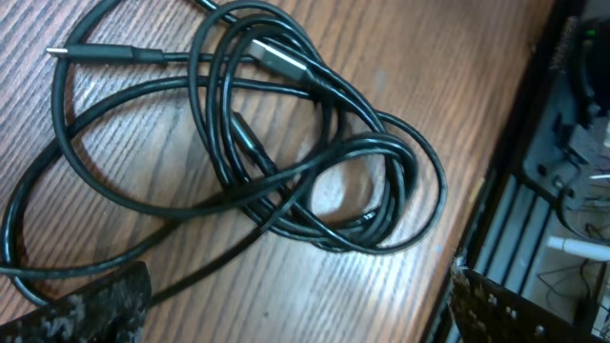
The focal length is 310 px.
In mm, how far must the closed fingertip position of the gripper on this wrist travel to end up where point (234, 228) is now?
75

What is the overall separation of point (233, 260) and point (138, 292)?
75 millimetres

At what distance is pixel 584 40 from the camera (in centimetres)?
20.0

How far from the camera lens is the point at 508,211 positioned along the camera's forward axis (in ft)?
0.69

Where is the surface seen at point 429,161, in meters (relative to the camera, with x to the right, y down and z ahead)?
(0.082, -0.007, 0.206)

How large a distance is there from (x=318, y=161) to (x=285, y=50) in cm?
5.6

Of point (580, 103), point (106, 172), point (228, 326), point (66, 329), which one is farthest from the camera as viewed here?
point (580, 103)

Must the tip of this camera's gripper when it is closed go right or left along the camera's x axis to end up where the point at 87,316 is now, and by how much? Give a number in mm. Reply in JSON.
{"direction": "left", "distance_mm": 48}

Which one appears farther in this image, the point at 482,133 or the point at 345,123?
the point at 482,133

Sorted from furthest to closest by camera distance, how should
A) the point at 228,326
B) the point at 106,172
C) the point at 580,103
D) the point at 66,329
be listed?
1. the point at 580,103
2. the point at 228,326
3. the point at 106,172
4. the point at 66,329

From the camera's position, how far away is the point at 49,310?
0.06 meters

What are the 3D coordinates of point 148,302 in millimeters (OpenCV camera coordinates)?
(-49, 41, 95)

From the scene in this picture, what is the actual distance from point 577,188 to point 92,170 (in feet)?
0.97

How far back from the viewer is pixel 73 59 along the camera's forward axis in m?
0.12

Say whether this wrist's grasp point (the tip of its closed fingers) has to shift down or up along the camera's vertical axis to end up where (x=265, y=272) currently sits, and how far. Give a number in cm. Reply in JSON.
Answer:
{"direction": "down", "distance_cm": 2.1}

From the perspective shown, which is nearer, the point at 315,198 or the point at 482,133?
the point at 315,198

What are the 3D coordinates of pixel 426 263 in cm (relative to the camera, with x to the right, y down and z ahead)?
(8.2, 6.2, 20.9)

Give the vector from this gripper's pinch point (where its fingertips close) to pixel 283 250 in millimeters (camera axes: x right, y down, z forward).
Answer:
(-11, 10, 76)

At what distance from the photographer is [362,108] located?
0.16 m

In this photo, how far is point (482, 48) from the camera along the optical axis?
219 millimetres

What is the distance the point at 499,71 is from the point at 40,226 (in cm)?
29.0

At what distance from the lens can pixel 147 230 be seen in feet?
0.48

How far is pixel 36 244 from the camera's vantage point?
0.13 m

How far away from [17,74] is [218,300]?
13.4cm

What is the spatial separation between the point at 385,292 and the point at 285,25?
0.17 meters

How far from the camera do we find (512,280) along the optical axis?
0.21 m

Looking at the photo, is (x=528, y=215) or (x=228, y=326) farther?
(x=528, y=215)
